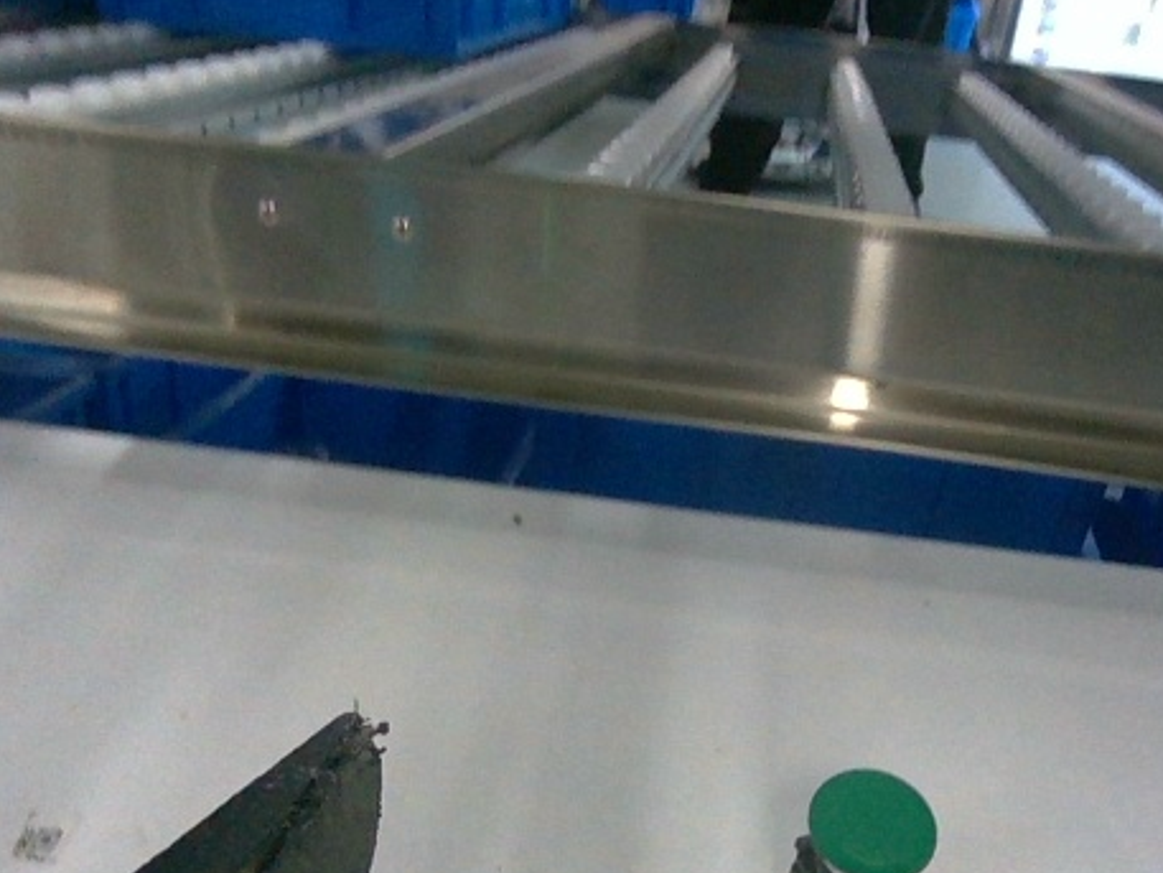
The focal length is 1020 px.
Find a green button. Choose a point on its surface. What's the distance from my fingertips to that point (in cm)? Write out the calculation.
Where the fingertips would meet: at (798, 754), depth ≈ 10.1 cm
Green button: at (874, 825), depth ≈ 30.0 cm
Forward = object depth - fingertip depth = 30.0 - 10.1 = 19.9 cm
Right of the fingertips ≈ 4.0 cm
Down from the fingertips ≈ 6.6 cm
Distance = √(forward² + right² + down²) = √(19.9² + 4.0² + 6.6²) = 21.3 cm
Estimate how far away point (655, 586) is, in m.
0.479
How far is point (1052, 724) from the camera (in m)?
0.437
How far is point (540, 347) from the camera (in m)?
0.433
